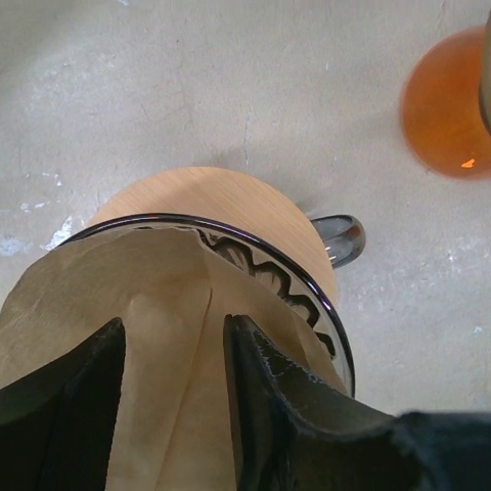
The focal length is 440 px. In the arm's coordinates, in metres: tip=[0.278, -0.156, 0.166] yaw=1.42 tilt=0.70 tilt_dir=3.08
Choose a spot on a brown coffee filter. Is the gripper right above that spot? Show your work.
Brown coffee filter: at (145, 276)
Going straight down, the gripper lands at: (181, 321)
Offset right in the image: about -0.008 m
Offset up in the image: about 0.020 m
Image right, in the arm's axes = (cos(yaw), sin(yaw)) = (cos(1.42), sin(1.42)) = (0.150, 0.989)
Image up, in the arm's axes = (-sin(yaw), cos(yaw)) = (-0.989, 0.150)
Move = offset right * image right + offset up * image up = -0.008 * (0.150, 0.989) + 0.020 * (-0.989, 0.150) = (-0.021, -0.005) m
New position = tip + move = (0.278, -0.156) + (-0.021, -0.005) = (0.257, -0.161) m
Distance to move = sqrt((-0.021)^2 + (-0.005)^2) = 0.022 m
Lined up (within 0.02 m)? 0.022 >= 0.02, so no
